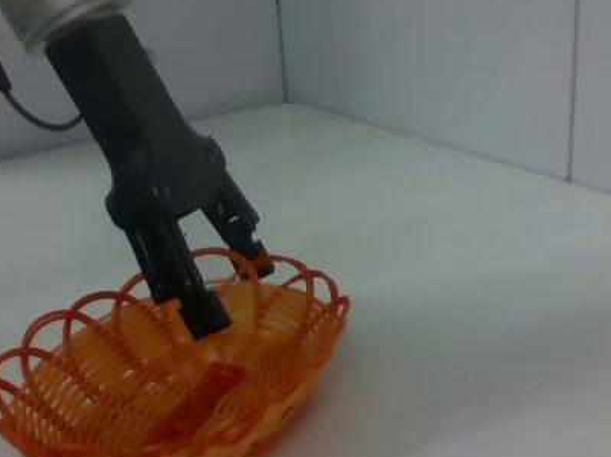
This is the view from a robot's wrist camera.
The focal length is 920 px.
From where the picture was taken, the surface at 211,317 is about 37.6 cm away.
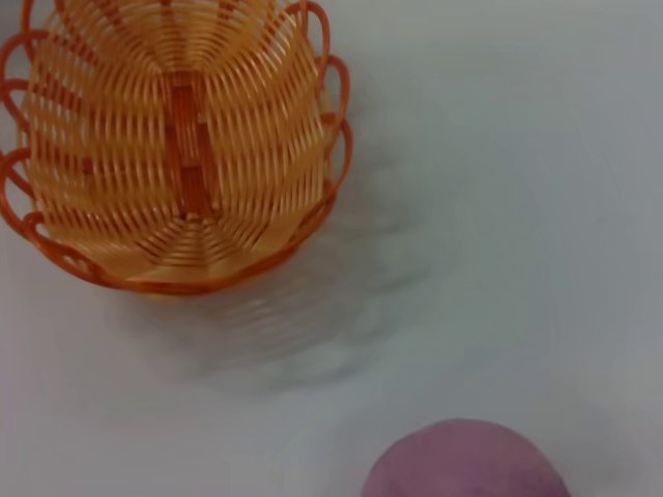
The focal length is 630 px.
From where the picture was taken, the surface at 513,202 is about 26.9 cm away.
